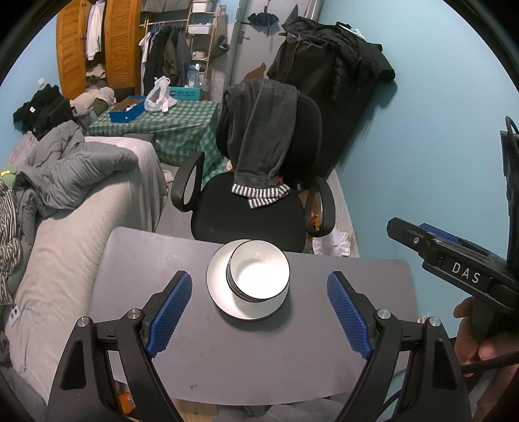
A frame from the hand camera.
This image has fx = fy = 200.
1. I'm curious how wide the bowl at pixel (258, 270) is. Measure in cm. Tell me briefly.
The width of the bowl at pixel (258, 270) is 11.6 cm.
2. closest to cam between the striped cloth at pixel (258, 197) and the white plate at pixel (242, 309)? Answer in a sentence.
In this photo, of the striped cloth at pixel (258, 197) and the white plate at pixel (242, 309), the one closer to the camera is the white plate.
